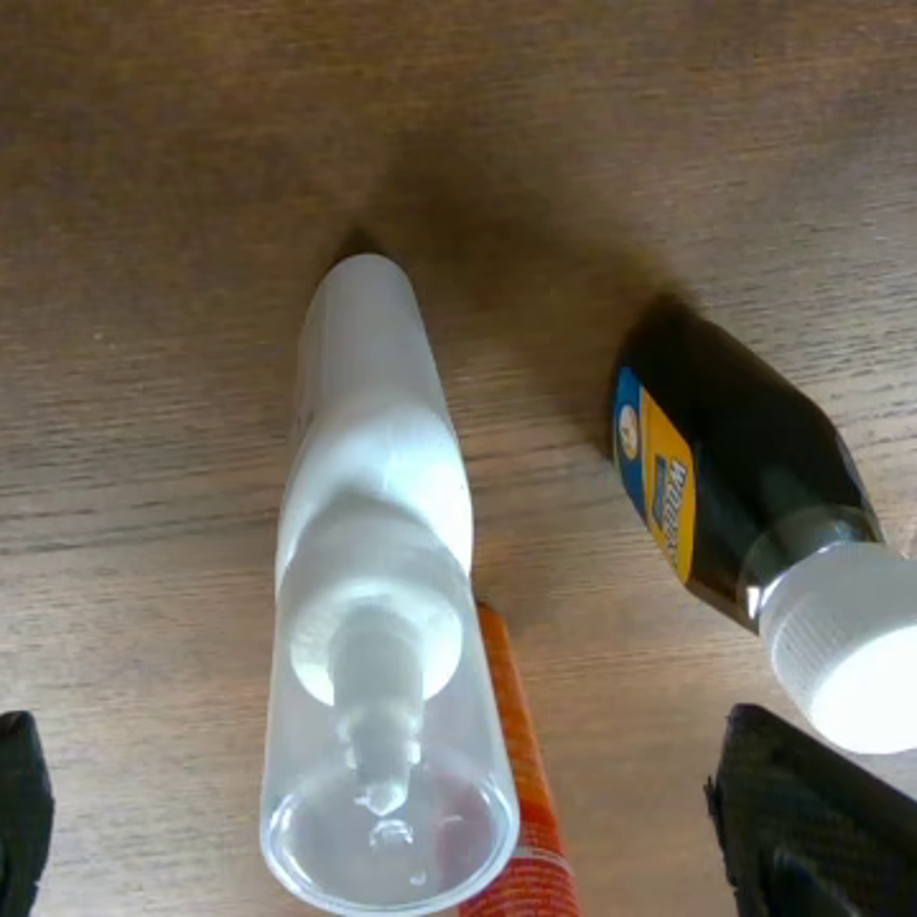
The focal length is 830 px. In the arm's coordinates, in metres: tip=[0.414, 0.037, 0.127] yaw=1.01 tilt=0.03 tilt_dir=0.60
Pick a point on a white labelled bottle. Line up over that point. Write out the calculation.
White labelled bottle: at (390, 798)
Going straight down, the gripper lands at: (380, 753)
Gap right in the picture: about 0.001 m
Gap up in the picture: about -0.003 m
Picture right, in the arm's axes = (cos(yaw), sin(yaw)) = (cos(1.01), sin(1.01)) = (0.532, 0.847)
Picture up, in the arm's axes = (-sin(yaw), cos(yaw)) = (-0.847, 0.532)
Move = gap right * picture right + gap up * picture up = 0.001 * (0.532, 0.847) + (-0.003) * (-0.847, 0.532) = (0.003, -0.001) m
Goal = tip + move = (0.414, 0.037) + (0.003, -0.001) = (0.417, 0.036) m
Distance to move = sqrt(0.003^2 + (-0.001)^2) = 0.003 m
Already lined up (within 0.02 m)? 0.003 < 0.02, so yes
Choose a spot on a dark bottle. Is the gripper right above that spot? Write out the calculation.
Dark bottle: at (739, 480)
Going straight down, the gripper lands at: (380, 753)
Gap right in the picture: about 0.070 m
Gap up in the picture: about -0.002 m
Picture right, in the arm's axes = (cos(yaw), sin(yaw)) = (cos(1.01), sin(1.01)) = (0.532, 0.847)
Picture up, in the arm's axes = (-sin(yaw), cos(yaw)) = (-0.847, 0.532)
Move = gap right * picture right + gap up * picture up = 0.070 * (0.532, 0.847) + (-0.002) * (-0.847, 0.532) = (0.039, 0.058) m
Goal = tip + move = (0.414, 0.037) + (0.039, 0.058) = (0.453, 0.095) m
Distance to move = sqrt(0.039^2 + 0.058^2) = 0.070 m
Lined up (within 0.02 m)? 0.070 >= 0.02, so no
